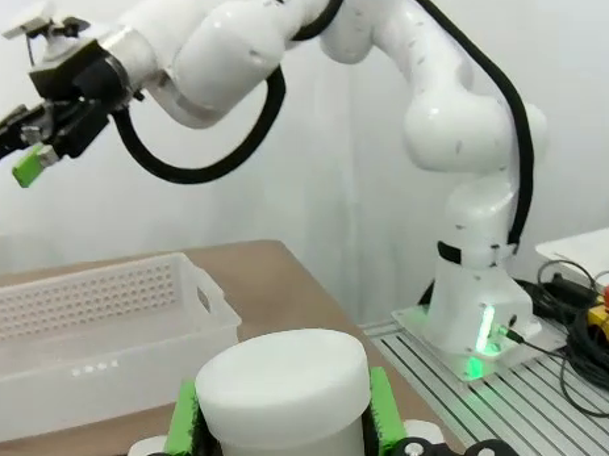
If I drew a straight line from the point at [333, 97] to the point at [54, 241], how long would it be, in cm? ~90.9 cm
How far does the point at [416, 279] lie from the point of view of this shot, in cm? ~153.8 cm
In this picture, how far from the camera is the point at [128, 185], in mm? ~1262 mm
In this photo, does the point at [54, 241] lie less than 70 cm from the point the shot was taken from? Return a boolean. False
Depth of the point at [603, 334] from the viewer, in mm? ~676 mm
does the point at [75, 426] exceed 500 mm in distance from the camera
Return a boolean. False
